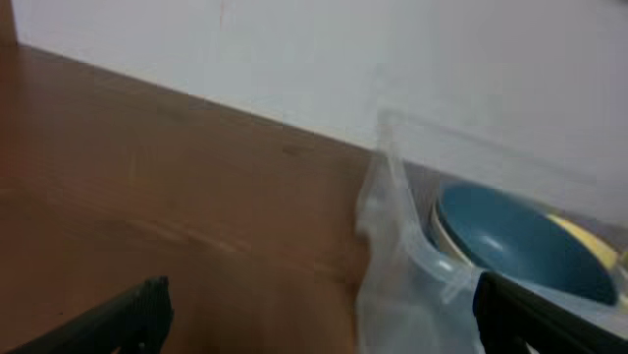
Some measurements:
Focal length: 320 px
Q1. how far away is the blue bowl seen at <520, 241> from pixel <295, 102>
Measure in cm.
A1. ~42.2cm

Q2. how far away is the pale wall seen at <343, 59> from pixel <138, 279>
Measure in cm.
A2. ~45.7cm

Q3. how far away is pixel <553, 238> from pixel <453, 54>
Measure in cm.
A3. ~33.5cm

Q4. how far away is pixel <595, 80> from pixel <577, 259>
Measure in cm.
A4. ~39.2cm

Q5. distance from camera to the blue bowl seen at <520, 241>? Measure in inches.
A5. The camera is 14.4in from the blue bowl seen at <520, 241>.

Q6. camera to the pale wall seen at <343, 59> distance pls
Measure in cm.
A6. The pale wall seen at <343, 59> sits about 55.5cm away.

